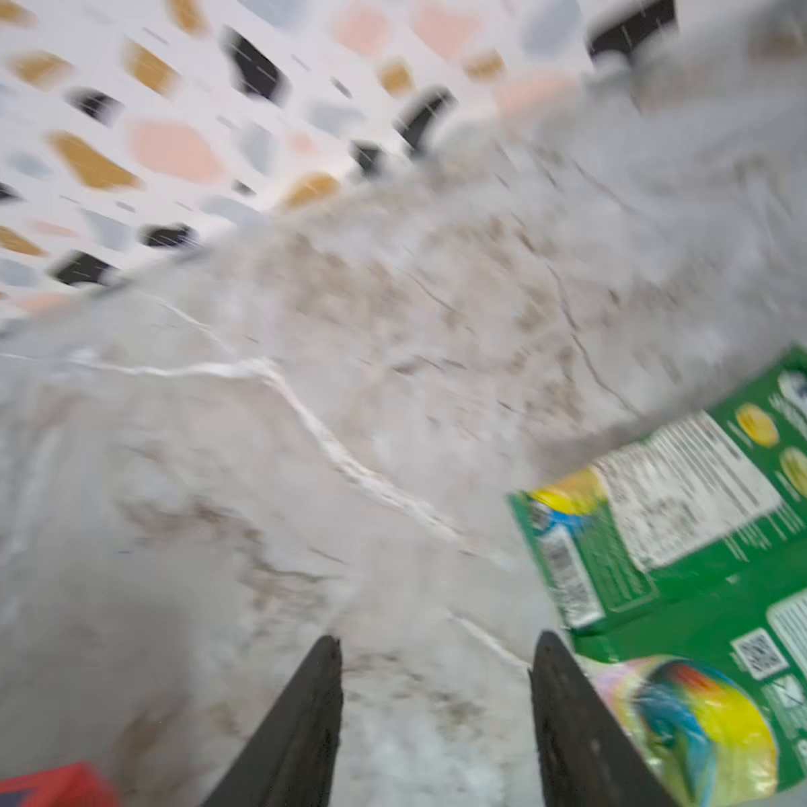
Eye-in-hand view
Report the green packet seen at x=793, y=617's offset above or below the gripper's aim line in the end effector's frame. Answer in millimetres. Down 46 mm.
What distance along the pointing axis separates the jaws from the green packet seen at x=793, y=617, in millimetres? 49 mm.
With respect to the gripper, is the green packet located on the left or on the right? Right.
